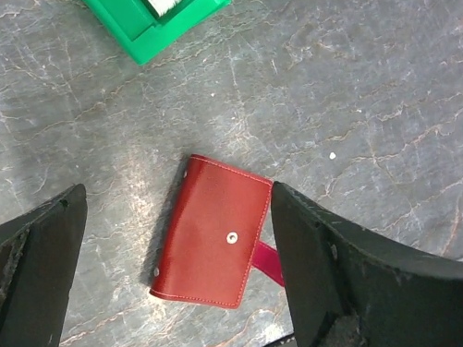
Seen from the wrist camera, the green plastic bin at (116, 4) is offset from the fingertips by 3.7 centimeters left.
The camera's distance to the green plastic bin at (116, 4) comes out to 21.5 centimeters.
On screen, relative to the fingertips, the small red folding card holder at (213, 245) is lower.
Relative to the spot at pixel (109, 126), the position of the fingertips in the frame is lower.
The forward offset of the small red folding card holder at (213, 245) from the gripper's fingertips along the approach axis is 3.7 centimeters.
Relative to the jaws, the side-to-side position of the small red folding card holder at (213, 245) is 2.4 centimeters right.
